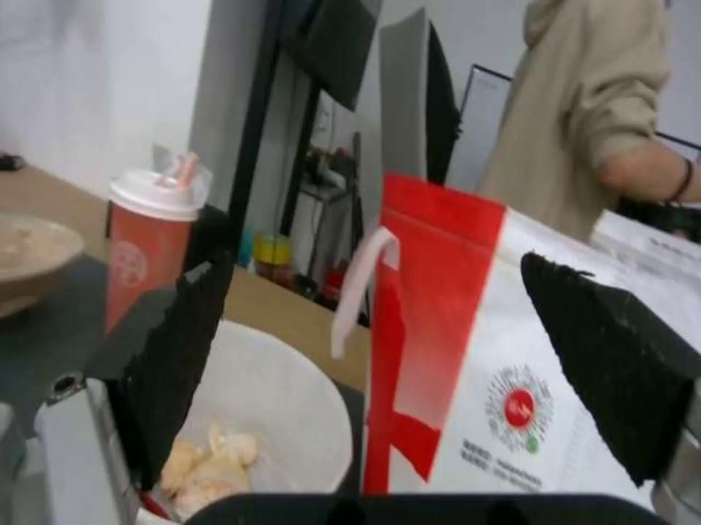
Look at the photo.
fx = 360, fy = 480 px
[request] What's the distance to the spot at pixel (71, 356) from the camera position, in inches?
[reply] 16.7
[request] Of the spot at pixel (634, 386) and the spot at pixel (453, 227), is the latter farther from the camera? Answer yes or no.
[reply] yes
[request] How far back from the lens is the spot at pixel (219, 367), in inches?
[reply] 15.8
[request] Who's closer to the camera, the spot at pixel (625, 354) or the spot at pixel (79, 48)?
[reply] spot at pixel (625, 354)
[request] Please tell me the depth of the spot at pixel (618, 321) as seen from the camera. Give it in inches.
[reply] 3.3
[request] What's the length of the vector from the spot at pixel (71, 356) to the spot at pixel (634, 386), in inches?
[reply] 21.0
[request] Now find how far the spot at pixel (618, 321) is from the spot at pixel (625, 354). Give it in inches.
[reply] 0.2
